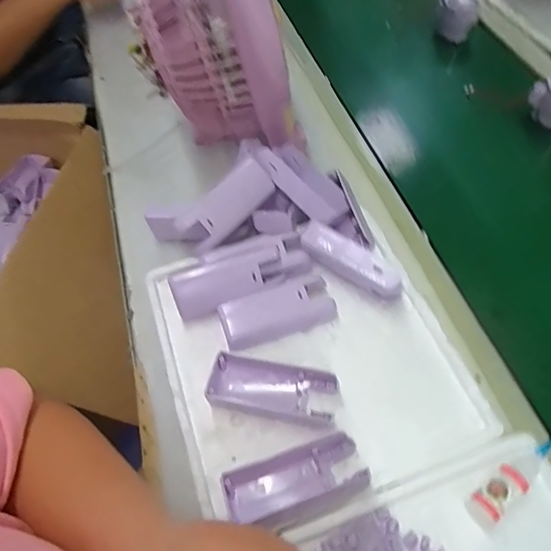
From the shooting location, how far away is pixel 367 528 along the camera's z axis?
0.31 meters

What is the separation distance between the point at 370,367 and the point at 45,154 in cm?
65.9

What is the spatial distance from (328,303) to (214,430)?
15.7 centimetres

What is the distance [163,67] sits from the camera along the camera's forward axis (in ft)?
1.45

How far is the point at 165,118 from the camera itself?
60.5 centimetres

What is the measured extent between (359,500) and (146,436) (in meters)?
0.19

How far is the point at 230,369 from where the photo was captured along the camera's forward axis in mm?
393

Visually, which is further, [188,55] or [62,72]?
[62,72]

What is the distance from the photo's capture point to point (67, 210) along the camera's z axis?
562 millimetres

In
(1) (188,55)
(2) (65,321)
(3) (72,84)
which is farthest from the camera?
(3) (72,84)

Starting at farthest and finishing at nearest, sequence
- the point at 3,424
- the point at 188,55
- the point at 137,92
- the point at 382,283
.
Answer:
the point at 137,92 → the point at 188,55 → the point at 382,283 → the point at 3,424

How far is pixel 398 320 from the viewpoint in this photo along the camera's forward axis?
42.1 cm

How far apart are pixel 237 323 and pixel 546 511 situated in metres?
0.30

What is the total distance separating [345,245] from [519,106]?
442mm

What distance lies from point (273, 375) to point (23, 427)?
7.71 inches

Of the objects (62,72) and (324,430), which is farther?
(62,72)

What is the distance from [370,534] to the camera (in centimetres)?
30.9

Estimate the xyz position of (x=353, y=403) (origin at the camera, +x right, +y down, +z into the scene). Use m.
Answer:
(0.070, 0.116, 0.381)

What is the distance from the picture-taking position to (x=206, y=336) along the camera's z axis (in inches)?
16.77

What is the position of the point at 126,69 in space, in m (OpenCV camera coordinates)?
(-0.229, -0.313, 0.703)

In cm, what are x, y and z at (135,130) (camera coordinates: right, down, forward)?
(-18.7, -19.1, 60.5)

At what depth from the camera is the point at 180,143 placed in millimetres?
591

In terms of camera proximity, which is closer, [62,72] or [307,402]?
[307,402]
